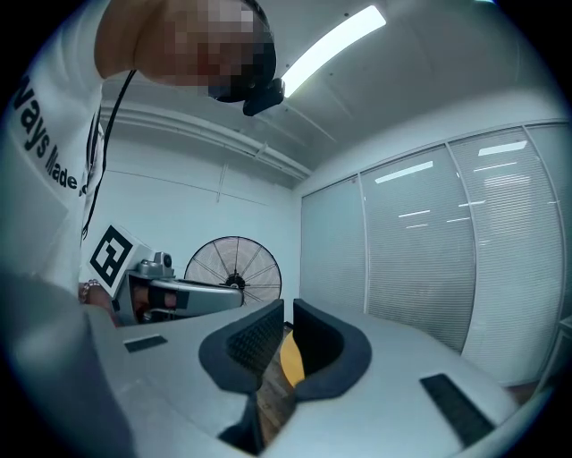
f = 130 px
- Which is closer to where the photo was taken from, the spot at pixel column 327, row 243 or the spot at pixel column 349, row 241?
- The spot at pixel column 349, row 241.
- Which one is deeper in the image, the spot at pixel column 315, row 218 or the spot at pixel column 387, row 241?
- The spot at pixel column 315, row 218.
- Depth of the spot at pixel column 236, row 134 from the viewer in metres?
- Roughly 1.48 meters.
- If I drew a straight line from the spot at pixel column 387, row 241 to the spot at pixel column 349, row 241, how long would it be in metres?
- Roughly 0.45 meters.
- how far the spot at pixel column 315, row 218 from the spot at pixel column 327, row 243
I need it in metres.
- Roughly 0.48 meters.
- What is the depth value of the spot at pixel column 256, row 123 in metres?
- Roughly 2.07 meters.
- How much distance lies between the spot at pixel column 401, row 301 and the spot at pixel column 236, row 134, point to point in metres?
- Roughly 2.69 meters.
